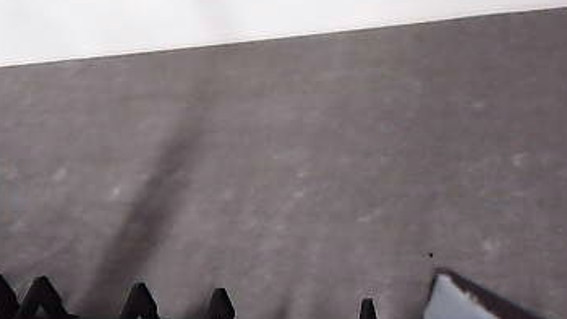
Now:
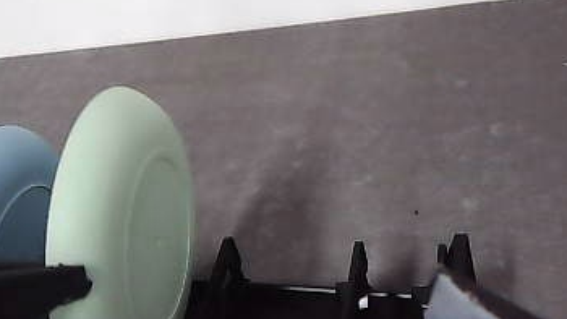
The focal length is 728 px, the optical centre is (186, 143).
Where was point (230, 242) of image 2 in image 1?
[222, 291]
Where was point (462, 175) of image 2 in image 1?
[482, 212]
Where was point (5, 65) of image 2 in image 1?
out of view
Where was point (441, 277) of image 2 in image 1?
on the gripper
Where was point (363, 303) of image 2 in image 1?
out of view
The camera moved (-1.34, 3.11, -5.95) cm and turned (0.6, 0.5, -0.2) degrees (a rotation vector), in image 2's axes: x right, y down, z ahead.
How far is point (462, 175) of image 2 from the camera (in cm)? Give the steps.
Same point in image 1: (482, 212)
Lens distortion: small
With the camera's turn undone = (482, 212) rotated by (-0.6, -0.5, 0.2) degrees = (475, 220)
Shift in y = 220 - 175 = 45 px
Pixels from centre = 220 - 143 = 77 px
Depth = (focal length * move down - pixels from centre * move ahead) / shift = (728 * 3.11 - 77 * (-5.95)) / 45 = (2264.08 - (-458.15)) / 45 = 2722.23 / 45 = 60.5 cm
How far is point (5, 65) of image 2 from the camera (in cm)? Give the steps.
Same point in image 1: out of view, so can't triangulate
Depth ≈ 102.8 cm
